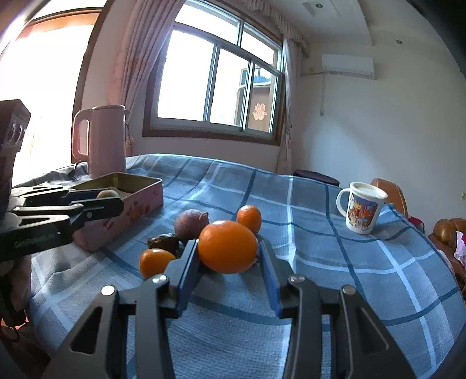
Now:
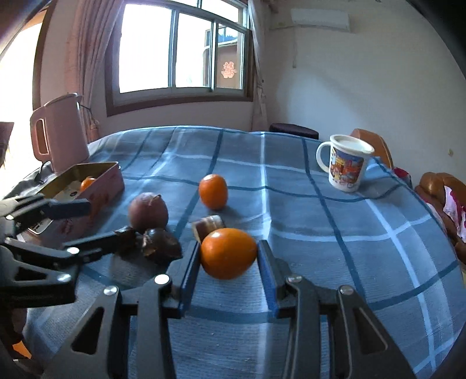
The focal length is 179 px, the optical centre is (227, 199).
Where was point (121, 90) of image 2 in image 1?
[159, 115]
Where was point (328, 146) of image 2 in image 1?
[348, 192]
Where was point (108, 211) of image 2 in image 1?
[147, 220]
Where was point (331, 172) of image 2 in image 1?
[348, 215]
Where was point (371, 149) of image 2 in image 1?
[385, 195]
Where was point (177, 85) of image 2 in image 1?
[211, 120]
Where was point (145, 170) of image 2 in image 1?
[183, 194]
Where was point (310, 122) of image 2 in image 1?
[332, 171]
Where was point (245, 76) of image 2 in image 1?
[274, 119]
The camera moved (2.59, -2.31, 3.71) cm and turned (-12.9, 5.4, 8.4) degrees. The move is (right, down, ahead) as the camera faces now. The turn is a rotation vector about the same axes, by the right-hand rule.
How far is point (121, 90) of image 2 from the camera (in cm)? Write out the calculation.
Same point in image 1: (159, 115)
Lens distortion: too large to triangulate
Estimated depth ≈ 99.1 cm
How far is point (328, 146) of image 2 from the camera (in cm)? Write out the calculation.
Same point in image 1: (348, 192)
Lens distortion: too large to triangulate
Estimated depth ≈ 33.7 cm
